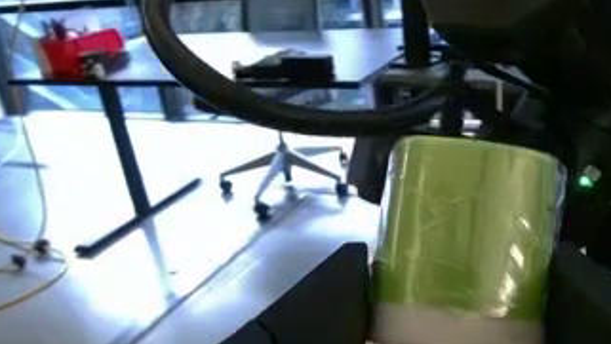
What is the depth value of point (512, 12)?
Answer:
Approximately 19.5 cm.
What is the depth value of point (168, 141)?
Answer:
Approximately 389.4 cm.
What is the depth value of point (543, 101)?
Answer:
Approximately 24.7 cm.
